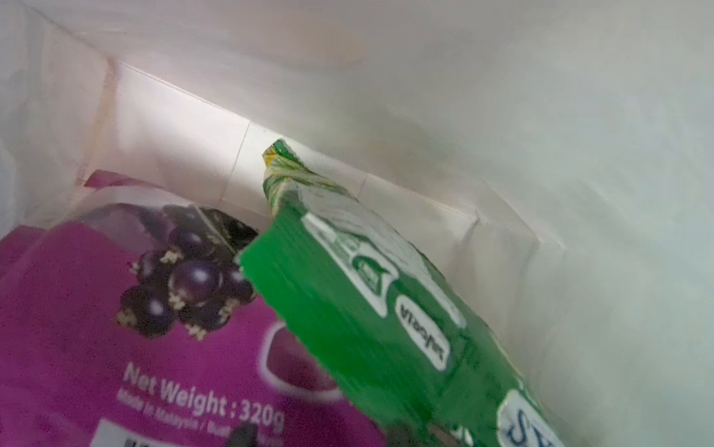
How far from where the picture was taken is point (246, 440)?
0.087 m

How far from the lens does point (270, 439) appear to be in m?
0.133

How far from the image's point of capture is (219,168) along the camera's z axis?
0.236 meters

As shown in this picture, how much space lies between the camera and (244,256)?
0.092 meters

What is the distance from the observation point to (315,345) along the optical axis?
0.099m

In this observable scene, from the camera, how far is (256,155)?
244 millimetres

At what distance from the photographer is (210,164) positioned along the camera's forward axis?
23.5 centimetres

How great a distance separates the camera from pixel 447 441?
0.113 meters
